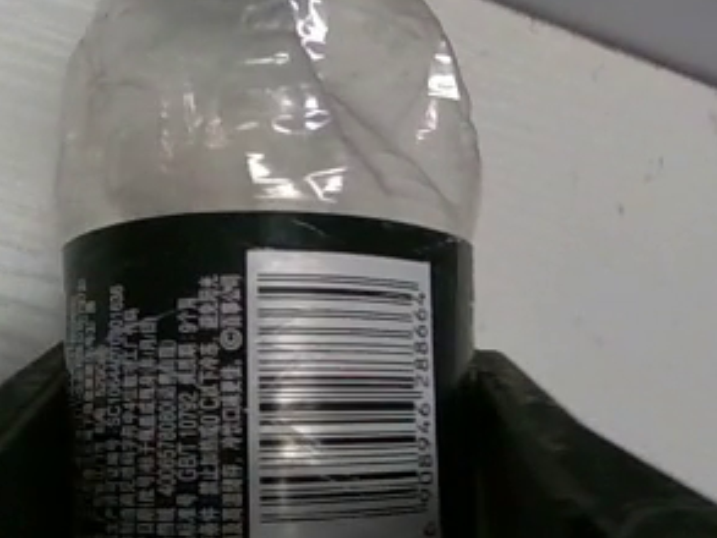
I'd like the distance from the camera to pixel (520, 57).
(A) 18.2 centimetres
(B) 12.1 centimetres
(A)
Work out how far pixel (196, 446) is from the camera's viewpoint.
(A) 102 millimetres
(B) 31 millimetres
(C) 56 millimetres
(A)
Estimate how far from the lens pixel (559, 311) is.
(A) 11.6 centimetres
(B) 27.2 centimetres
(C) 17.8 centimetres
(C)
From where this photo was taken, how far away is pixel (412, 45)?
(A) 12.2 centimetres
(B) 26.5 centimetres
(A)
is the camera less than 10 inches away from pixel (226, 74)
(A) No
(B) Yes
(B)
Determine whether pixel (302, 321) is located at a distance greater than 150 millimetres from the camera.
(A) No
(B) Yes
(A)
